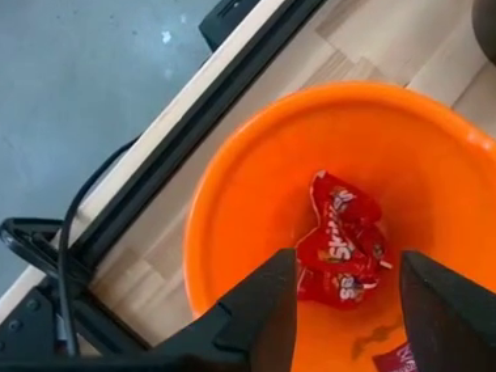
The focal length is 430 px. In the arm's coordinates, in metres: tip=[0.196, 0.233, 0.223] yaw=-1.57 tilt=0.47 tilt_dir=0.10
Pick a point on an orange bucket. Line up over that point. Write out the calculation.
Orange bucket: pixel (237, 203)
Spot straight below the gripper: (342, 253)
Offset right in the picture ≈ -0.058 m
Offset up in the picture ≈ 0.029 m
Picture right, in the arm's axes = (cos(yaw), sin(yaw)) = (cos(-1.57), sin(-1.57)) = (0.001, -1.000)
Picture up, in the arm's axes = (-sin(yaw), cos(yaw)) = (1.000, 0.001)
Move = offset right × picture right + offset up × picture up = -0.058 × (0.001, -1.000) + 0.029 × (1.000, 0.001) = (0.029, 0.058) m
New position = tip + move = (0.196, 0.233) + (0.029, 0.058) = (0.225, 0.291) m
Length of the move = √(0.029² + 0.058²) = 0.065 m
Lined up before moving (within 0.02 m)? 0.065 ≥ 0.02, so no
